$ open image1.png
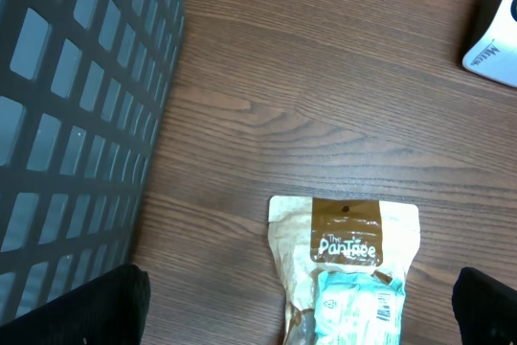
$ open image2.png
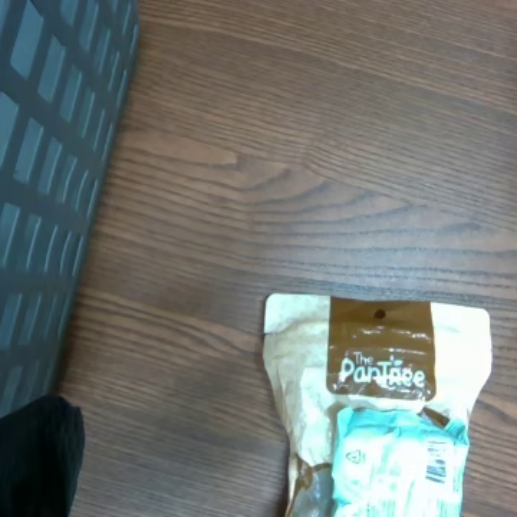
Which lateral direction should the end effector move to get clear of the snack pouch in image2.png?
left
